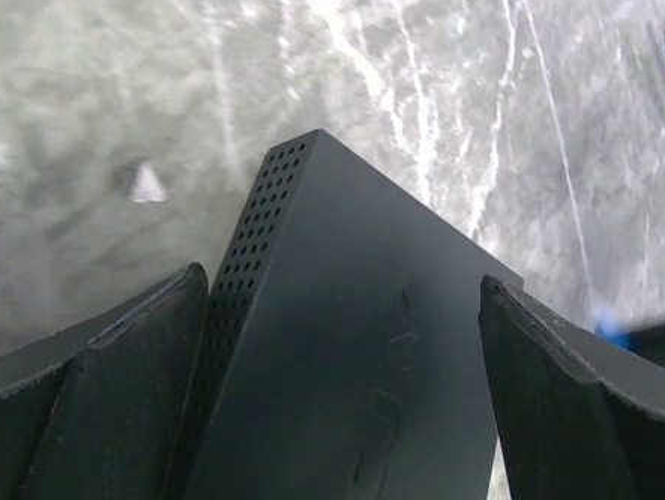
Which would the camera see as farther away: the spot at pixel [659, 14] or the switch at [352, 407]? spot at pixel [659, 14]
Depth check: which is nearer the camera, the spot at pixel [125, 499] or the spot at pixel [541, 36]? spot at pixel [125, 499]
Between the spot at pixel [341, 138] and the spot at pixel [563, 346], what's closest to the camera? spot at pixel [563, 346]
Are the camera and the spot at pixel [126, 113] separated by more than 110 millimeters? Yep
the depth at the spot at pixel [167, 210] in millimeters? 154
